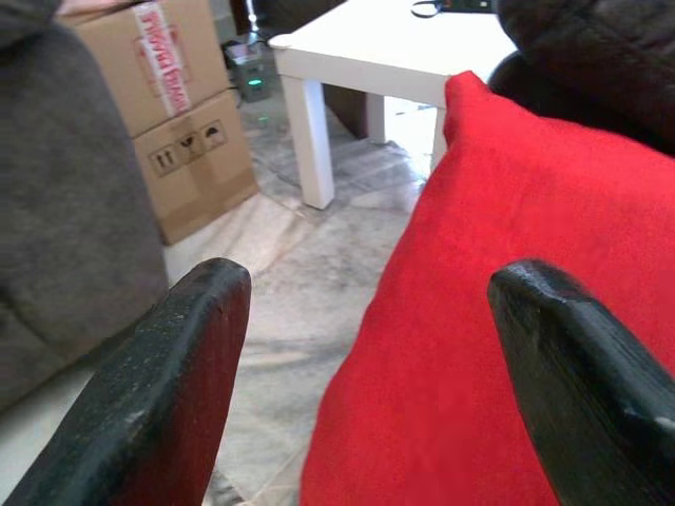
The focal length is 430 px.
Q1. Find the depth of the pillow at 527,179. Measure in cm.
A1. 23 cm

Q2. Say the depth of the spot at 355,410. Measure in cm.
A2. 29 cm

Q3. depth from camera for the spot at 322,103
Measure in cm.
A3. 77 cm

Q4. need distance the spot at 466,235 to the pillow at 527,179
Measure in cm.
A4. 4 cm

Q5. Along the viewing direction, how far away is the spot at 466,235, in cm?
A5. 24 cm

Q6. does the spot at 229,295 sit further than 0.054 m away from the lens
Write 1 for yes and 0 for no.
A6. 1

